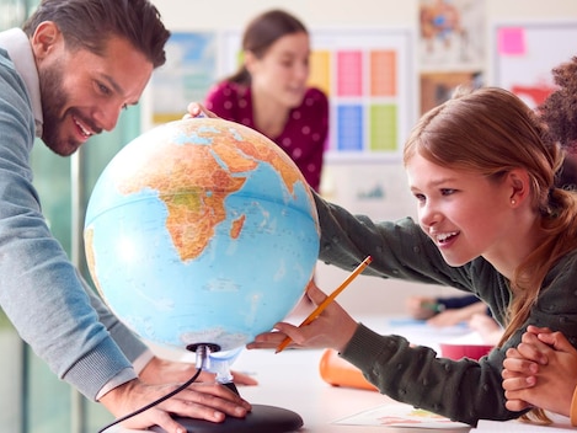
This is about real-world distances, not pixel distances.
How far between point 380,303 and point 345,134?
0.85m

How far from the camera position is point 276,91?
3612 mm

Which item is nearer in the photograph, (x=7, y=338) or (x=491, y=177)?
(x=491, y=177)

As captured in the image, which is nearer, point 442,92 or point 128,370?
point 128,370

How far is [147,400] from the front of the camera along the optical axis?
130 centimetres

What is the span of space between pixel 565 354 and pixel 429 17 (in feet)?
11.5

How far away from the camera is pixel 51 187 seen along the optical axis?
12.6ft

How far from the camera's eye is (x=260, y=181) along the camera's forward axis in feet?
4.10

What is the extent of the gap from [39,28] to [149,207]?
85 centimetres

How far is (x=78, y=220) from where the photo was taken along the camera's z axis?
13.7ft

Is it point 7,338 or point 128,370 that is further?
point 7,338

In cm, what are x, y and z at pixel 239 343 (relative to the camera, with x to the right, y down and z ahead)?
(-7, 17, 131)

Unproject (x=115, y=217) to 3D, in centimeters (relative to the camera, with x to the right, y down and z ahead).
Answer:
(-23, 0, 125)

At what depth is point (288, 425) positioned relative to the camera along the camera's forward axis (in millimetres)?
1324

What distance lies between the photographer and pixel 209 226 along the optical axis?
1202 mm

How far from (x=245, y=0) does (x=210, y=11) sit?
0.17 m

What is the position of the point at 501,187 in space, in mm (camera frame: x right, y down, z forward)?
(320, -44, 1418)

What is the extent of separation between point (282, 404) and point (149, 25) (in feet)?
2.74

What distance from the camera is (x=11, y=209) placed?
1.34 meters

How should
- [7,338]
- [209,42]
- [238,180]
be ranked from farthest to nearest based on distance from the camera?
[209,42]
[7,338]
[238,180]

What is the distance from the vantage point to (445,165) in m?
1.40

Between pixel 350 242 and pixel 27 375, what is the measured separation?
235 centimetres

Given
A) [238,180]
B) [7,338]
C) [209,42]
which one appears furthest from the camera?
[209,42]
